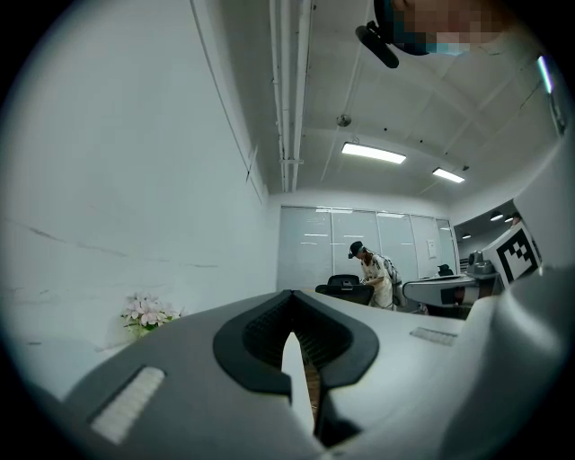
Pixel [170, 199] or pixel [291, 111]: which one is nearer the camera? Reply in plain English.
Pixel [170, 199] is in front.
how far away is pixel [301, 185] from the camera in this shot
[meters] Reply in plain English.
Estimated at 2.80 meters.
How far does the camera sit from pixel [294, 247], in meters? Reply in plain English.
Looks like 2.43 meters.
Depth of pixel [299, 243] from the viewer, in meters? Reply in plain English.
2.45 meters, roughly.
